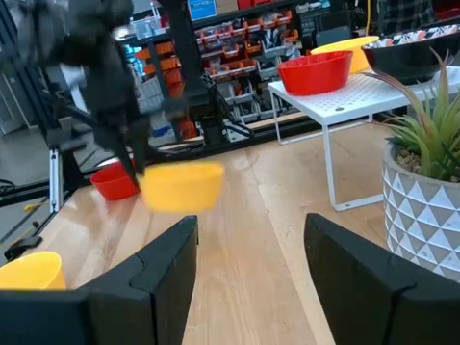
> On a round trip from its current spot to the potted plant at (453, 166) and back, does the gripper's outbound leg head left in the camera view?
no
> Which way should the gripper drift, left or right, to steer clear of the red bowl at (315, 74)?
left
